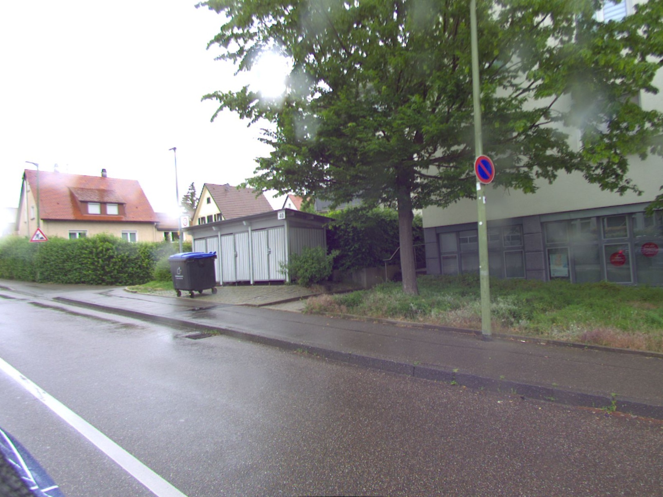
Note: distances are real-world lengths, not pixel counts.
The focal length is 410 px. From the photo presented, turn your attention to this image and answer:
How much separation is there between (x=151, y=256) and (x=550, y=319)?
69.8ft

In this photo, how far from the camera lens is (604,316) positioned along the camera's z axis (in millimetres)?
6054

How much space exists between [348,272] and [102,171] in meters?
42.5

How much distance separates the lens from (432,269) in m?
13.3

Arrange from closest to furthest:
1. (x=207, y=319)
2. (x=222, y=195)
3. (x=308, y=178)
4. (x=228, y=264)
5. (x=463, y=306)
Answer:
(x=463, y=306) → (x=308, y=178) → (x=207, y=319) → (x=228, y=264) → (x=222, y=195)

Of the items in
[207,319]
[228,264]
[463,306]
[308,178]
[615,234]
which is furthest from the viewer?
[228,264]

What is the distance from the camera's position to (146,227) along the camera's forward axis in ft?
147

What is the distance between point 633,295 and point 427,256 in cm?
603

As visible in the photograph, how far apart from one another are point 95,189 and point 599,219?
46.6 meters

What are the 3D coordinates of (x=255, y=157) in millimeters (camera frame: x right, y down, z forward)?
(-1747, -2019, 9506)

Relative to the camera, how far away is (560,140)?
794 centimetres

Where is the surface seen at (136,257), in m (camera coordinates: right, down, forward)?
(-10.45, 0.45, 22.45)

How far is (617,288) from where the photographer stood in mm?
8890

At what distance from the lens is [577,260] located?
1084cm

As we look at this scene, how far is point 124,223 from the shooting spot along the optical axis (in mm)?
43097

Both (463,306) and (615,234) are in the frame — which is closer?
(463,306)

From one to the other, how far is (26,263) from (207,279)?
51.4ft

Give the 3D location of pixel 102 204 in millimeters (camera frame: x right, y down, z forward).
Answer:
(-22670, -4250, 41590)

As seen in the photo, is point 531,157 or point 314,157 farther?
point 531,157

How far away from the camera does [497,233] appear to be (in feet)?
40.4

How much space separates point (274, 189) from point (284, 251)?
3125 mm

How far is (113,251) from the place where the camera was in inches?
856
